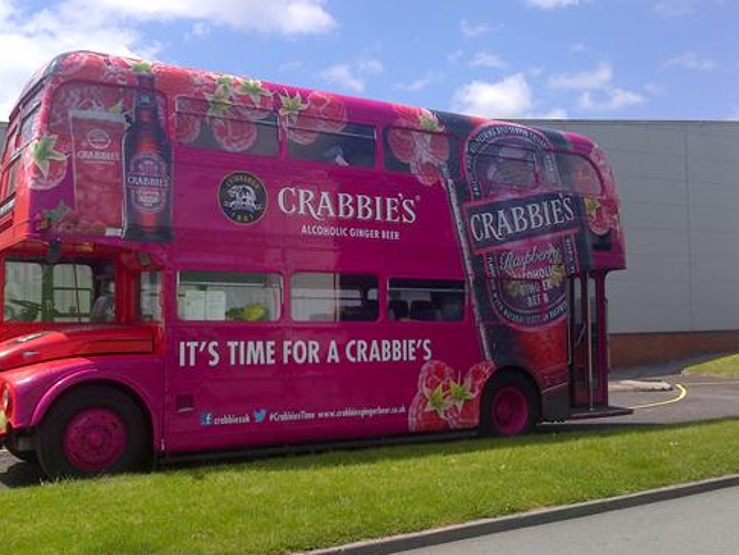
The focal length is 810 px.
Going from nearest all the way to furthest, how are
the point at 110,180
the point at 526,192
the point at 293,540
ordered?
the point at 293,540, the point at 110,180, the point at 526,192

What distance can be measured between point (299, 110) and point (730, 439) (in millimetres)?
6685

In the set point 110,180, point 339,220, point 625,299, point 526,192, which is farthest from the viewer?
point 625,299

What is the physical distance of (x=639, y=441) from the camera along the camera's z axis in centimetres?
986

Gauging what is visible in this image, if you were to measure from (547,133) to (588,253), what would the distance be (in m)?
1.92

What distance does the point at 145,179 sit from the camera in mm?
8608

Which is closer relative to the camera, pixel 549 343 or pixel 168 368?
pixel 168 368

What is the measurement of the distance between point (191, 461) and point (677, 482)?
540 centimetres

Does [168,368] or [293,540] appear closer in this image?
[293,540]

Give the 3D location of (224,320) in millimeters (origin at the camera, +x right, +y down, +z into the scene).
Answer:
(-1634, 490, 9046)

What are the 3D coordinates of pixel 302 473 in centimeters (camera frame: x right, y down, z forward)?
(-67, 195, 800)

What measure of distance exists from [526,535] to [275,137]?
537 cm

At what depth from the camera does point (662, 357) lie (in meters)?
30.7

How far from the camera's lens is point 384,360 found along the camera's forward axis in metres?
10.2

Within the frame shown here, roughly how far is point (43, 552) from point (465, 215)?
23.8 feet

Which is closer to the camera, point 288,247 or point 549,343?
point 288,247

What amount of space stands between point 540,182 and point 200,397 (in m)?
6.00

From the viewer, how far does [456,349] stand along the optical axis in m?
10.9

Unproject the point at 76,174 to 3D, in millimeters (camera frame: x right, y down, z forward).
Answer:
(-3007, -1058, 8187)

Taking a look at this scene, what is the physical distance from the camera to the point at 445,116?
11.1 metres

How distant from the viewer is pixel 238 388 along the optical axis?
29.7ft

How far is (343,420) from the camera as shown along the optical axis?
984cm

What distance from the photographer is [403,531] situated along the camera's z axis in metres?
6.23
